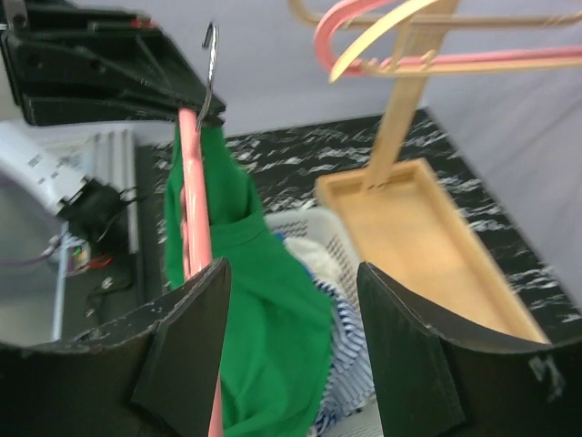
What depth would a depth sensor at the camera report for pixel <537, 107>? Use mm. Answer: As far as I can tell, pixel <537, 107> is 629 millimetres from the camera.
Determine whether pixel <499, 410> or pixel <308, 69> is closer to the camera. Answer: Between pixel <499, 410> and pixel <308, 69>, the lens is nearest to pixel <499, 410>.
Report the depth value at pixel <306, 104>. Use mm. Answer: Looking through the camera, pixel <306, 104> is about 894 millimetres away.
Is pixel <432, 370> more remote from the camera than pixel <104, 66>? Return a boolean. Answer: false
